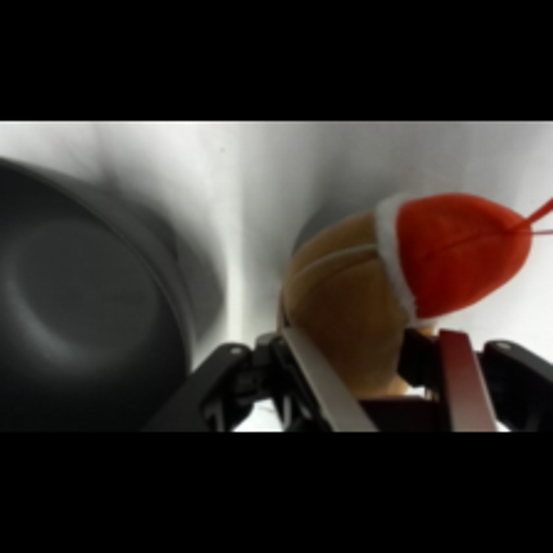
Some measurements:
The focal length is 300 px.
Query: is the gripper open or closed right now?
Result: It's open, with a gap between the two fingers.
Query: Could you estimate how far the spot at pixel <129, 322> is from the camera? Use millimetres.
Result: 193 millimeters
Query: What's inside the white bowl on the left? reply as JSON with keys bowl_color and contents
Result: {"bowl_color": "black, not white", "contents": "nothing visible in the part in view"}
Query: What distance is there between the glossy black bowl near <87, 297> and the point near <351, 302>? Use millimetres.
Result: 165 millimeters
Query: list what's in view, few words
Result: black bowl, tan and red plush-looking item, gripper fingers, white surface
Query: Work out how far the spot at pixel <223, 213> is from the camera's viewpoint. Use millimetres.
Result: 164 millimeters
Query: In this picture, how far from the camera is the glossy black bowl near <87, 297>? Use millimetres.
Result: 188 millimeters
